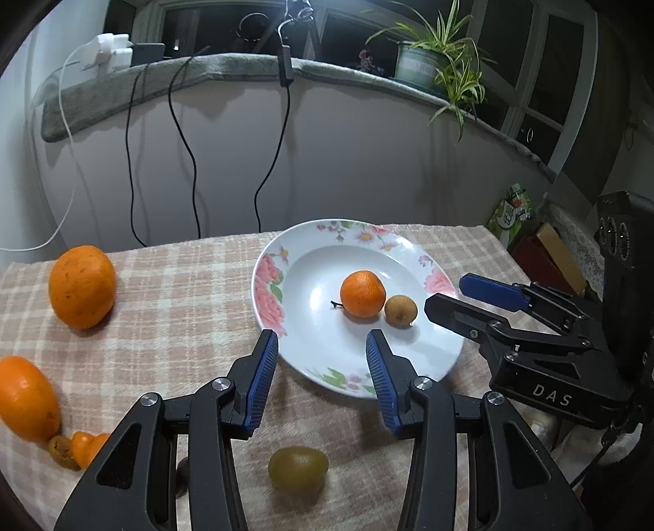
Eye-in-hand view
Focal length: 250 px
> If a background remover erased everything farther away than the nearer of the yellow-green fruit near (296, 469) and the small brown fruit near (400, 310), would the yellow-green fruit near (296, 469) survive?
yes
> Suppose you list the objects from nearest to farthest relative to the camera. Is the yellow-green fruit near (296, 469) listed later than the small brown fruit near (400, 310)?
no
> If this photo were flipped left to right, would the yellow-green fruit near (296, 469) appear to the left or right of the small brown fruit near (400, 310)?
right
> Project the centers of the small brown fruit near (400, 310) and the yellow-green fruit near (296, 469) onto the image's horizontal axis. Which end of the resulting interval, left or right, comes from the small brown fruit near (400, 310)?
right
